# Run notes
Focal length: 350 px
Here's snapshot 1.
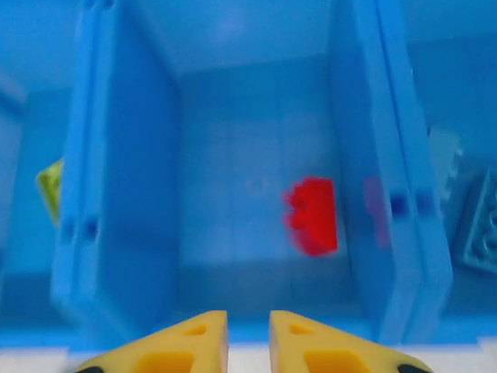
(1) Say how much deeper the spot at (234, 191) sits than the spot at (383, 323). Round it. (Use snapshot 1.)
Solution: approx. 0.11 meters
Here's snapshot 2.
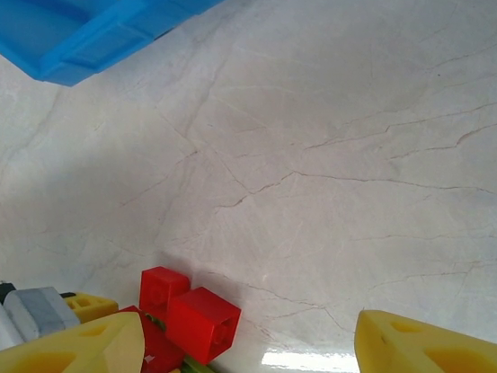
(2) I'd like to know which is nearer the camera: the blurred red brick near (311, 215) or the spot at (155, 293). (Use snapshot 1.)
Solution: the spot at (155, 293)
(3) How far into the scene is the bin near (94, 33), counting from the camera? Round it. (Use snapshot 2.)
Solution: approx. 0.24 meters
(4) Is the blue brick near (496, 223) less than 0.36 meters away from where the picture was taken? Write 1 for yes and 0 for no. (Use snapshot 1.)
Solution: 1
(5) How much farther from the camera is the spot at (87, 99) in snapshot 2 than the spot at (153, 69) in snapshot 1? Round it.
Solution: 0.09 meters
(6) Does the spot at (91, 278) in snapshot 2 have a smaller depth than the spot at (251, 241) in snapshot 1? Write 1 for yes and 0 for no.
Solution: 0
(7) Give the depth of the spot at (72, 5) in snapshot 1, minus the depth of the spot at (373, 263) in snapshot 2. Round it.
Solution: 0.04 meters
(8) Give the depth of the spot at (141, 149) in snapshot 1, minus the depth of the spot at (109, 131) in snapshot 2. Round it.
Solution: -0.10 meters
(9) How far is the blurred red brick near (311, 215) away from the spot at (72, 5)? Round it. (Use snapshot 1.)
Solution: approx. 0.22 meters
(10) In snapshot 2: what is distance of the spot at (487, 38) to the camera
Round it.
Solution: approx. 0.17 meters
